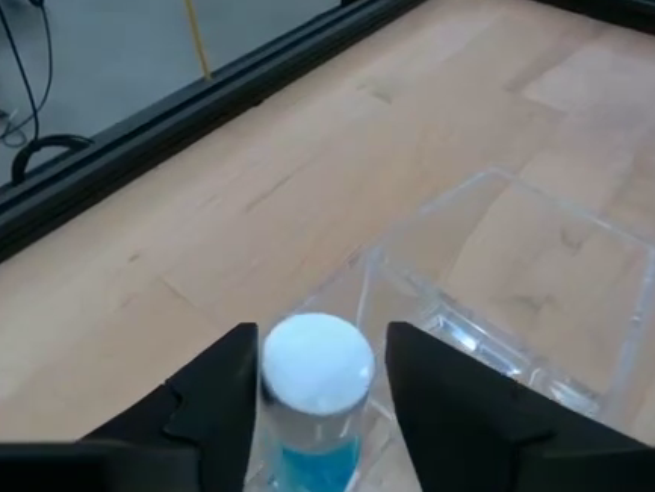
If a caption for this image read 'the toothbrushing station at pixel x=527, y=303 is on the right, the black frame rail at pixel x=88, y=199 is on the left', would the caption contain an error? no
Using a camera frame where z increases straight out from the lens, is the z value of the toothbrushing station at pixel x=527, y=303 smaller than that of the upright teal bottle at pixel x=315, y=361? no
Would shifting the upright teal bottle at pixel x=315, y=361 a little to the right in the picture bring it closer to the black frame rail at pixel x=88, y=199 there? no
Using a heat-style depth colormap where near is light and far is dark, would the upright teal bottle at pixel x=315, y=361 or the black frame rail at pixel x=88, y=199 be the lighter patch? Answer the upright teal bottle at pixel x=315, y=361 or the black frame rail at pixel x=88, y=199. the upright teal bottle
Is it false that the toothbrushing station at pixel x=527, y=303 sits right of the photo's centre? no
